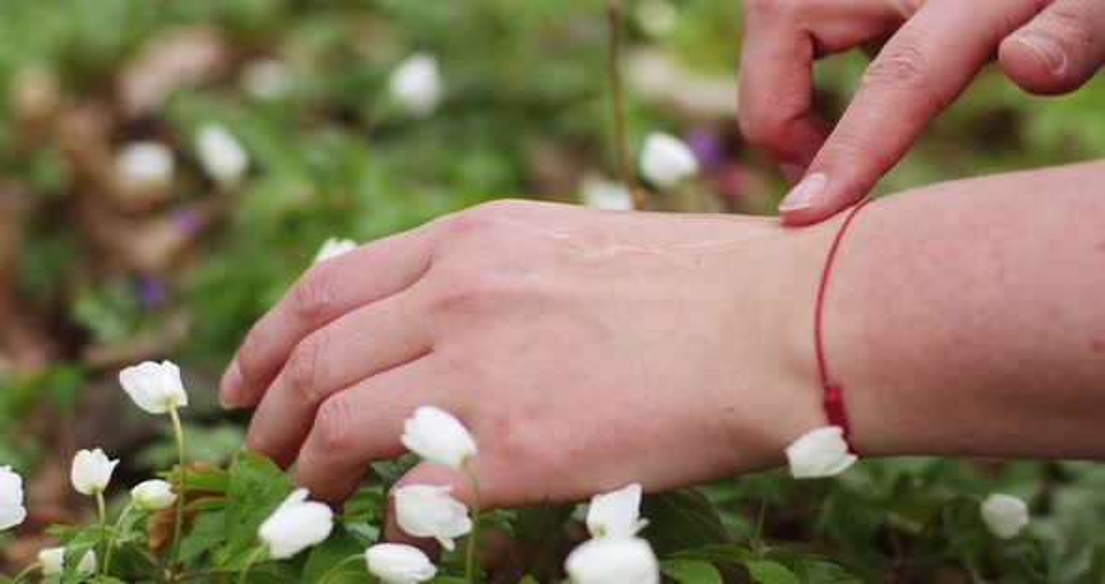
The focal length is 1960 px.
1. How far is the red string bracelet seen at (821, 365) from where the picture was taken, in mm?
426
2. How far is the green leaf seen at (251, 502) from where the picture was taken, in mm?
455
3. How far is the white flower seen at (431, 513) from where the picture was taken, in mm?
426
